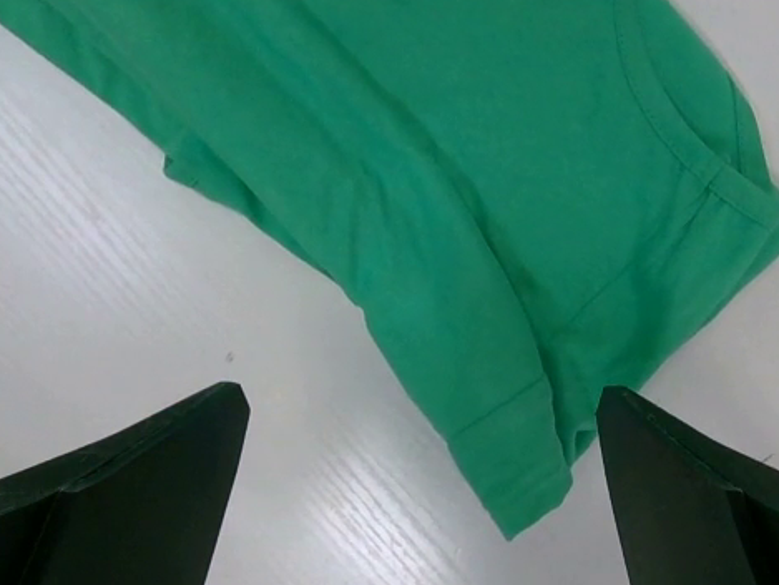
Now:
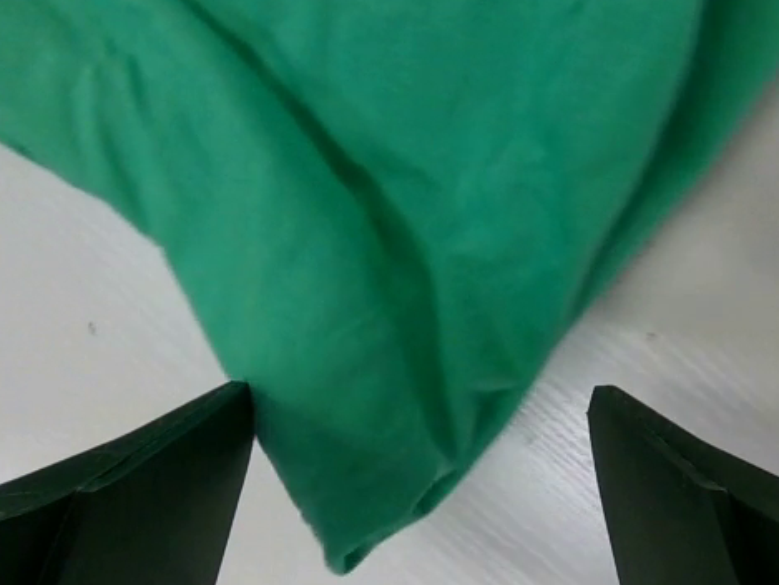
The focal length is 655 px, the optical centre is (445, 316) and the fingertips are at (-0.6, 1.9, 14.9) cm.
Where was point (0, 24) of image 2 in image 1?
[286, 134]
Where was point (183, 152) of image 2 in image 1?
[406, 246]
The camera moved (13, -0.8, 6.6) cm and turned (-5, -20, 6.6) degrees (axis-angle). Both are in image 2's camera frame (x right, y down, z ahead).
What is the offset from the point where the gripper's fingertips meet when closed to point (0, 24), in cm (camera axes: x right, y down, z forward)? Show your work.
Same point in image 1: (286, 134)
Lens distortion: small
Without the rotation = (286, 134) rotated by (5, 20, -6.6) degrees = (493, 83)
Parallax in x = 493 - 0 = 493 px
Pixels from centre = 493 - 445 = 48 px
Depth = (focal length × move right - pixels from centre × move ahead) / parallax = (655 × 13 - 48 × 6.6) / 493 = (8515 - 316.8) / 493 = 8198.2 / 493 = 16.6 cm
Right of the camera ≈ -11.4 cm
Down from the camera ≈ -7.5 cm
From the fingertips = (right, down, depth) - fingertips = (-11.4, -7.5, 16.6) - (-0.6, 1.9, 14.9) = (-10.8, -9.4, 1.7) cm
Is that point where the fingertips would close? no
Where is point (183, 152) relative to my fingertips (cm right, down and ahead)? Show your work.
Same point in image 1: (406, 246)
Lens distortion: small
Without the rotation = (406, 246) rotated by (5, 20, -6.6) degrees = (629, 175)
Parallax in x = 629 - 183 = 446 px
Pixels from centre = 629 - 445 = 184 px
Depth = (focal length × move right - pixels from centre × move ahead) / parallax = (655 × 13 - 184 × 6.6) / 446 = (8515 - 1214.4) / 446 = 7300.6 / 446 = 16.4 cm
Right of the camera = (x - centre x) × depth / focal length = (183 - 445) × 16.4 / 655 = -6.6 cm
Down from the camera = (y - centre y) × depth / focal length = (152 - 316) × 16.4 / 655 = -4.1 cm
From the fingertips = (right, down, depth) - fingertips = (-6.6, -4.1, 16.4) - (-0.6, 1.9, 14.9) = (-6.0, -6.0, 1.5) cm
Is that point where the fingertips would close? no
